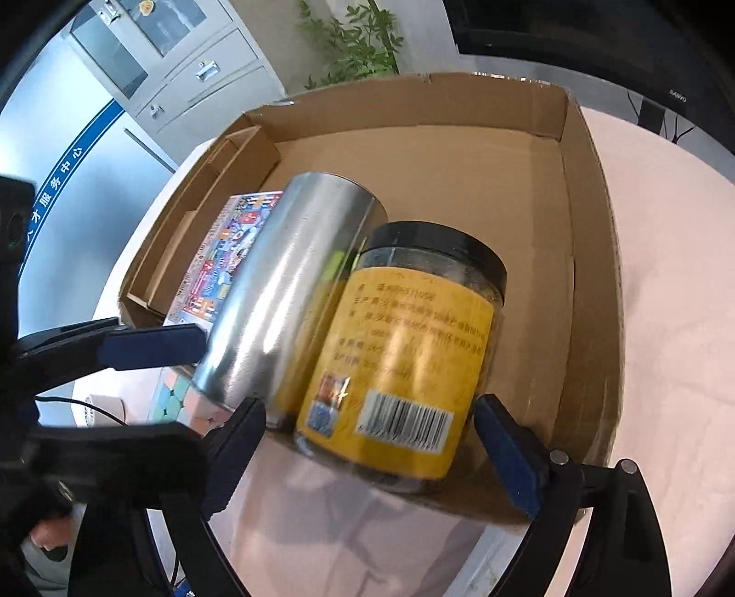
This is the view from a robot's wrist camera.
Prompt: Which one is closer to the lens, the spot at pixel <296, 273> or the spot at pixel <353, 489>, in this image? Answer in JSON.
Response: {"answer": "spot at pixel <296, 273>"}

Prompt: The spot at pixel <253, 409> or the spot at pixel <449, 160>, farther from camera? Answer in JSON.
Response: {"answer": "spot at pixel <449, 160>"}

Prompt: Give me the range from the camera to the spot at pixel <143, 268>. (Unit: cm) No need to be exact. Answer in JSON.
Response: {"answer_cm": 24}

Prompt: Please determine how far apart the spot at pixel <253, 409> and the spot at pixel <143, 268> are. (Unit: cm) No need to be exact. Answer in JSON.
Response: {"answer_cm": 27}

Prompt: Give me the depth of the spot at pixel <348, 487>. (Unit: cm) No need to be exact. Answer in JSON.
Response: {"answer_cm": 16}

Prompt: camera to the spot at pixel <396, 129> distance pls
(Unit: cm) No need to be exact. Answer in JSON.
Response: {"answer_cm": 27}

